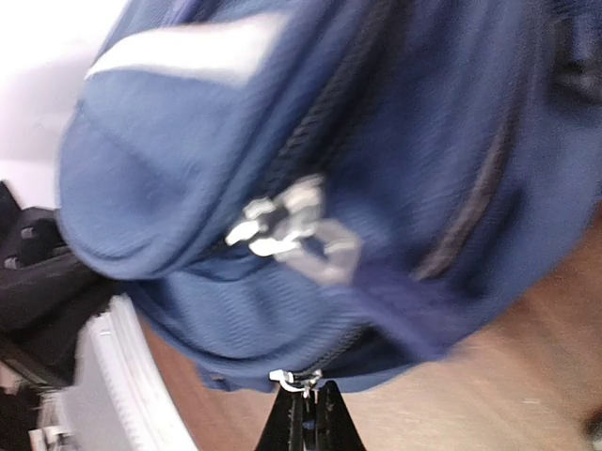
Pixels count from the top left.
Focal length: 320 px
<question>What's the camera's distance to point <167, 359>, in m? Leave out the unit.</question>
<answer>0.286</answer>
<question>Looking at this photo, what's the depth of point <77, 309>, in m? Leave out the unit.</question>
<answer>0.107</answer>
<question>Range to point <349, 426>, in m? Leave out the unit.</question>
<answer>0.065</answer>
<question>Roughly how far is point <167, 359> from point <77, 309> in the actual scene, in m? Leave out the unit.</question>
<answer>0.212</answer>
<question>Is it point <43, 287> or point <221, 427> that's closer to the camera?</question>
<answer>point <43, 287></answer>
<question>How distant is point <221, 427> from point <576, 305>, in m? Leave out the unit.</question>
<answer>0.278</answer>
<question>i need the depth for point <210, 418>
I need it in m. Leave out the unit.</question>
<answer>0.242</answer>
